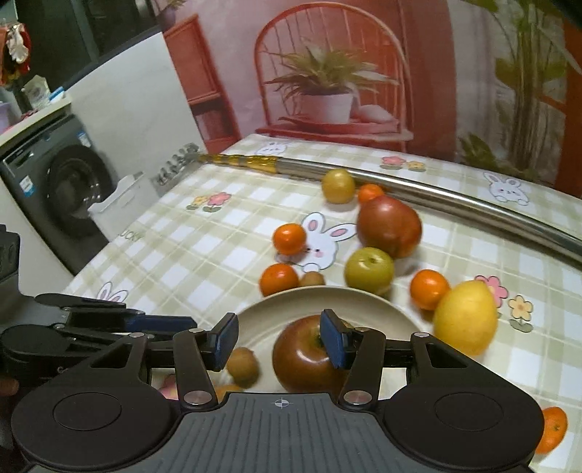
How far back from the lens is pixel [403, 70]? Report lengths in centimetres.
The z-distance from the camera to pixel [403, 70] is 45.5 cm.

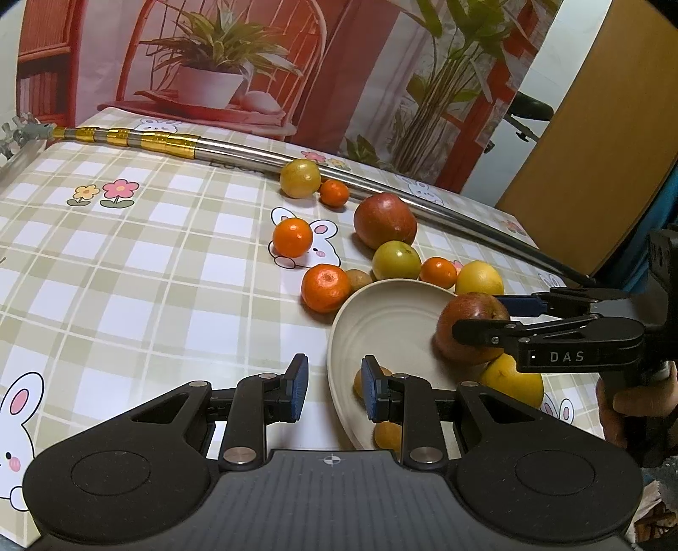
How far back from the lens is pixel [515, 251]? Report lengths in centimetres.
The z-distance from the camera to pixel [515, 251] is 49.0 cm.

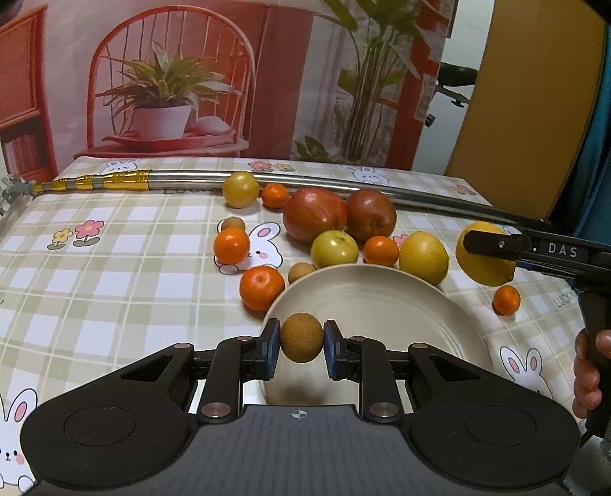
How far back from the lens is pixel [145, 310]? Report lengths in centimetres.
The z-distance from the camera to pixel [145, 310] is 22.3 cm.

